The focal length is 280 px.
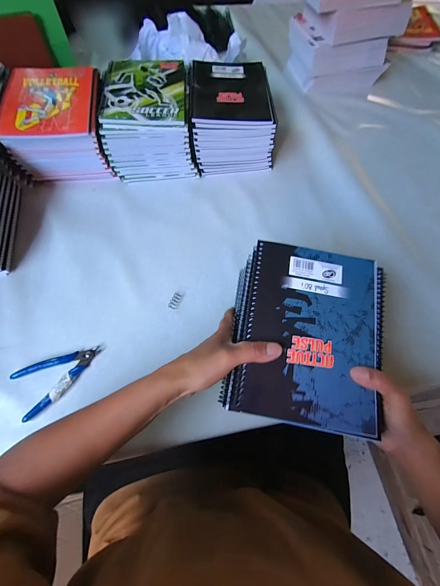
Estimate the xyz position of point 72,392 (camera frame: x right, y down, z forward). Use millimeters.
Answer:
(-208, 140, 389)

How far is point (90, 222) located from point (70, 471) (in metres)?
0.411

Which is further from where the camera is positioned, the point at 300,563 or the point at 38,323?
the point at 38,323

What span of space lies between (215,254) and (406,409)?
0.355m

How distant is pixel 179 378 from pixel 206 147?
0.447 metres

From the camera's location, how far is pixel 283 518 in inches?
11.69

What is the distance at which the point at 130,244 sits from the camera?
50.3 centimetres

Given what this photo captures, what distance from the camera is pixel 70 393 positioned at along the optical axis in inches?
15.25

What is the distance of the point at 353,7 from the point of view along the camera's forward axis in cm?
58.6

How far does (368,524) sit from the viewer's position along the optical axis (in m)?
1.006

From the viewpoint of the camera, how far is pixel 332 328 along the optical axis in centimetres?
30.8

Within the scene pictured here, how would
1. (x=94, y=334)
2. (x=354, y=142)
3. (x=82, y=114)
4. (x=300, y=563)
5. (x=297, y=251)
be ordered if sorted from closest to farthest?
(x=300, y=563), (x=297, y=251), (x=94, y=334), (x=82, y=114), (x=354, y=142)

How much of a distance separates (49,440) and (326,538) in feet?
0.967

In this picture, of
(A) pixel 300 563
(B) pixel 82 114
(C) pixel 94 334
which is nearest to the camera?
(A) pixel 300 563

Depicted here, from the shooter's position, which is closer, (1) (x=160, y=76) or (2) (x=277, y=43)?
(1) (x=160, y=76)

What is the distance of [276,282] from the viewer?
0.321 metres

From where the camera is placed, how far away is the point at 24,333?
16.72 inches

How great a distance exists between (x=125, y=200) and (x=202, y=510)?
51.7 cm

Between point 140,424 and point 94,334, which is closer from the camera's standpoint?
point 140,424

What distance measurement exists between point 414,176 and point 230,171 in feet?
1.293

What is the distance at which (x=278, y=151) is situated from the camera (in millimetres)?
625

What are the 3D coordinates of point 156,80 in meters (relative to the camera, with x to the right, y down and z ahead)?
(-0.123, -0.413, 0.535)

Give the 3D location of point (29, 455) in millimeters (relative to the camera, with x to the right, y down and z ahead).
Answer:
(-178, 152, 258)
